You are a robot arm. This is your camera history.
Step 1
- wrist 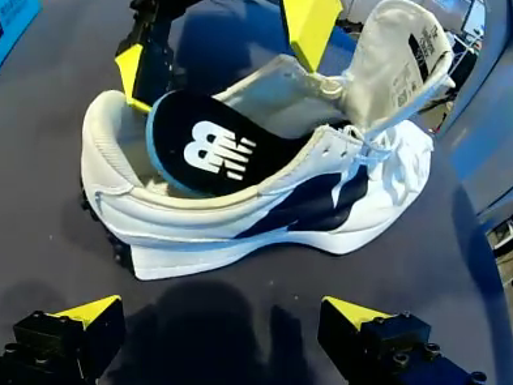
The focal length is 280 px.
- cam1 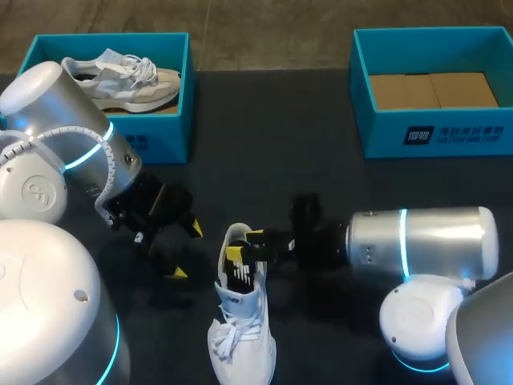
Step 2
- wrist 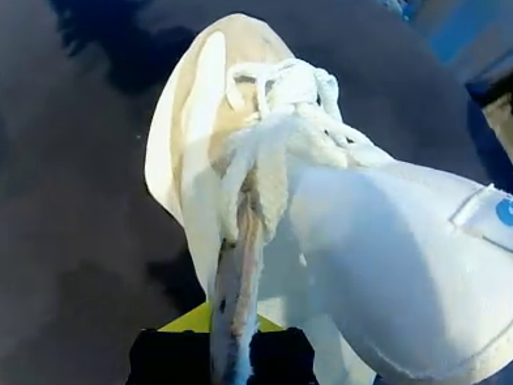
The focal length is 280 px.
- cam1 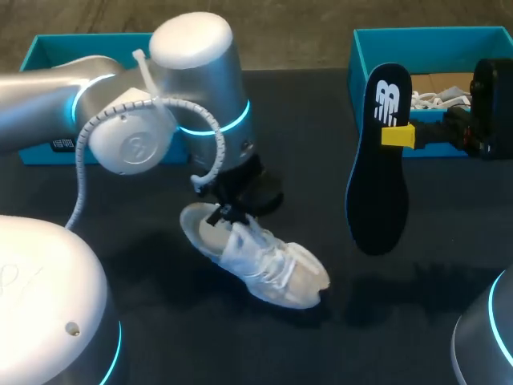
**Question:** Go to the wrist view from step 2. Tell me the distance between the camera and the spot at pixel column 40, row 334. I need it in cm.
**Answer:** 19.8

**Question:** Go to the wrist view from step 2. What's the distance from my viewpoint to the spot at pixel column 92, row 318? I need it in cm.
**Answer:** 20.8

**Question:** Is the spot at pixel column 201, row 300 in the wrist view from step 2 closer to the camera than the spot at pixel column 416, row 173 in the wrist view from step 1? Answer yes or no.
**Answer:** No

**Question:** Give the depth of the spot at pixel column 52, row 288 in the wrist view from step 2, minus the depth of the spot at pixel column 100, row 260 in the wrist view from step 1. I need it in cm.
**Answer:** 2.8

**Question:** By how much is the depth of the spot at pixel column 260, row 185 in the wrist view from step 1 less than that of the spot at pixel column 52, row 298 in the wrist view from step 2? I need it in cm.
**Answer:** 7.9

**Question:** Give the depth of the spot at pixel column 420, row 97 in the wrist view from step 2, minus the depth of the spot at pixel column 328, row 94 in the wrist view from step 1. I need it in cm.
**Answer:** 9.9

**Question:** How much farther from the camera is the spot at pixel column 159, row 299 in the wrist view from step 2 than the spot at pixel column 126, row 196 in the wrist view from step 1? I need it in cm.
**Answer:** 10.2

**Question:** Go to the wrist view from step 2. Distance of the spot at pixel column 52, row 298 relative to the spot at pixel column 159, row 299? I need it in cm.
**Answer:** 12.1

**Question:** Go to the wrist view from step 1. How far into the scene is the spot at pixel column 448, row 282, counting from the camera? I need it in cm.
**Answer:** 22.1

